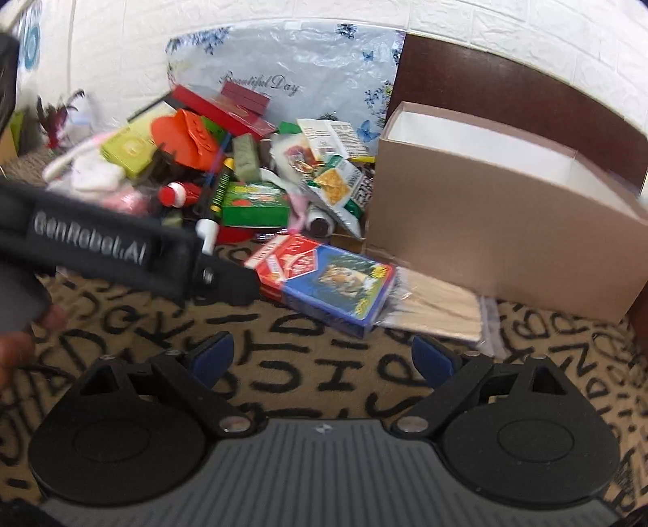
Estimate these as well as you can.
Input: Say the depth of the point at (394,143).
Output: The point at (394,143) sits about 187 mm away.
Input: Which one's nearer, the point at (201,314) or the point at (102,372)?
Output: The point at (102,372), by the look of it.
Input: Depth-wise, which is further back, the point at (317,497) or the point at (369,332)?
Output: Probably the point at (369,332).
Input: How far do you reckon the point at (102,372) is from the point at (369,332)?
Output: About 158 mm apart.
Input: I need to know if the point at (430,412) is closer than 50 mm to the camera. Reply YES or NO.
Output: NO
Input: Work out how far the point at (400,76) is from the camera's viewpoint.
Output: Somewhere near 379 mm.
